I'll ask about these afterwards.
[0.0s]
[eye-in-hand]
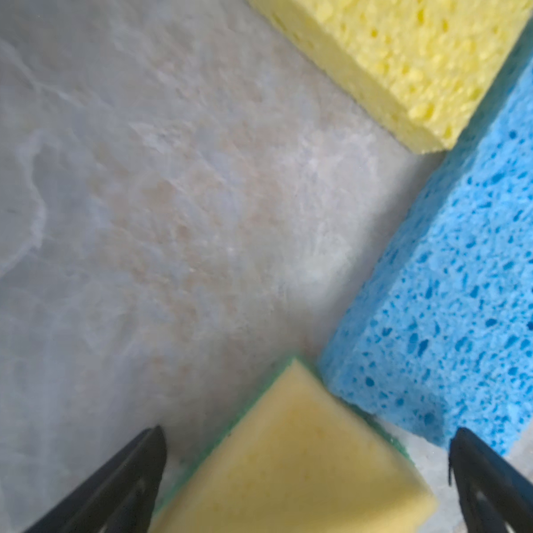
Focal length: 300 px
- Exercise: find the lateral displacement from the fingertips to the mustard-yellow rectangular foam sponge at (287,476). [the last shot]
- 0.6 cm left
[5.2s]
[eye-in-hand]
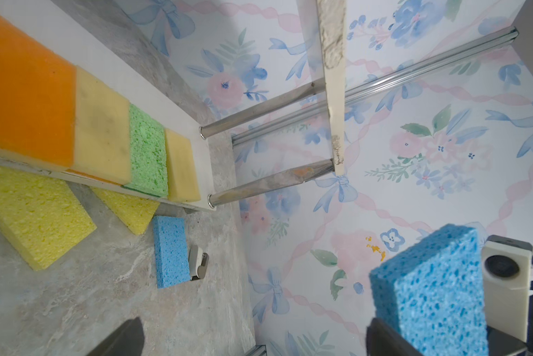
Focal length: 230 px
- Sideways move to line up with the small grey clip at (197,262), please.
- 12.2 cm left
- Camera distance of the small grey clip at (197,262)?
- 49.6 cm
